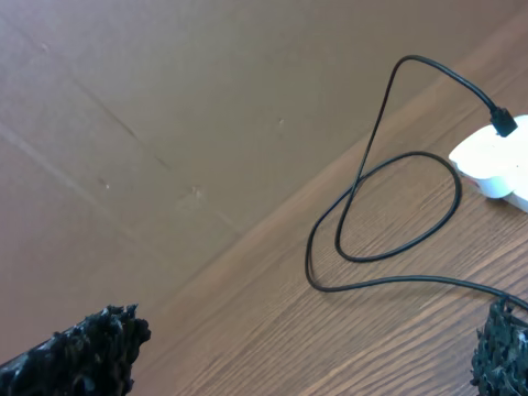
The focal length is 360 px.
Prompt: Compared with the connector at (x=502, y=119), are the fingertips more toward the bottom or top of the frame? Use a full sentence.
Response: The fingertips are nearer the bottom of the frame than the connector at (x=502, y=119).

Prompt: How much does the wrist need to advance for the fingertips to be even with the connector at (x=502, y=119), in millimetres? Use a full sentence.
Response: In the gripper's forward direction, the gap from the tips to the connector at (x=502, y=119) measures 206 millimetres.

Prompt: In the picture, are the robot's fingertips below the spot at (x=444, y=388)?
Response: No.

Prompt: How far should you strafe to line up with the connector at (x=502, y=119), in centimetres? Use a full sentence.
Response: The left/right displacement of the connector at (x=502, y=119) relative to the tool tip is 14.7 centimetres right.

